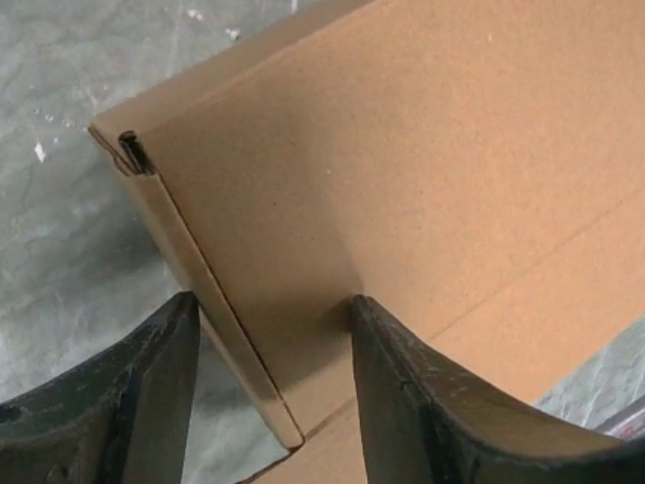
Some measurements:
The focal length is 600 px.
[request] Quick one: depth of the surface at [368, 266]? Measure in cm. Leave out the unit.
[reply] 15.4
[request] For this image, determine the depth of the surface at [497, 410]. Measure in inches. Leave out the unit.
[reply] 3.2
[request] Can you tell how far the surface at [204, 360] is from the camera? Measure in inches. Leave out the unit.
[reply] 7.6
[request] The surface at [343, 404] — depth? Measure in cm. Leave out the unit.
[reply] 16.3
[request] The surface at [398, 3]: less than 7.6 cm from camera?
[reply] No.
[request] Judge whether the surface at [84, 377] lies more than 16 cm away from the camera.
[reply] No.
